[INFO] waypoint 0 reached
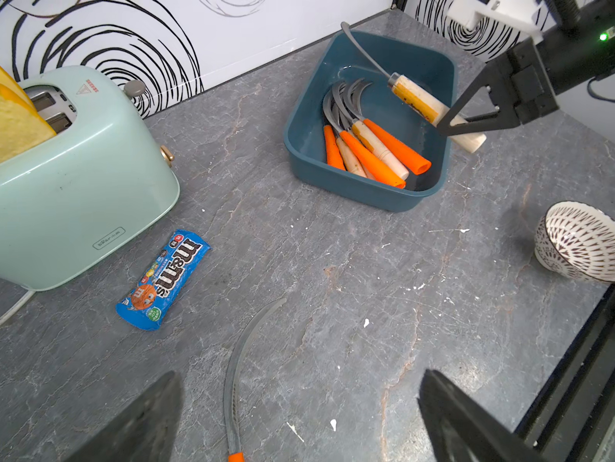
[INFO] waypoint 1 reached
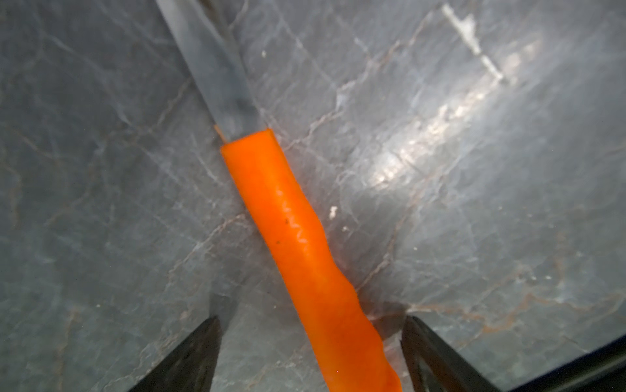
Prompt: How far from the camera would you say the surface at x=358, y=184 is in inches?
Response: 2.9 inches

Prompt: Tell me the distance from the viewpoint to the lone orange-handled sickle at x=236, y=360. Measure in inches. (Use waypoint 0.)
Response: 12.4 inches

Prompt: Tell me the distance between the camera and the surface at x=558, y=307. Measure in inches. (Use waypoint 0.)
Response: 14.8 inches

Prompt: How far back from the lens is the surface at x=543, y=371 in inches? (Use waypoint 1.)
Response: 4.6 inches

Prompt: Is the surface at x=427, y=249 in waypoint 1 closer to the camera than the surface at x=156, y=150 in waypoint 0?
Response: yes

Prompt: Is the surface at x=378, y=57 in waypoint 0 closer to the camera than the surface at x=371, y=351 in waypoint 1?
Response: no

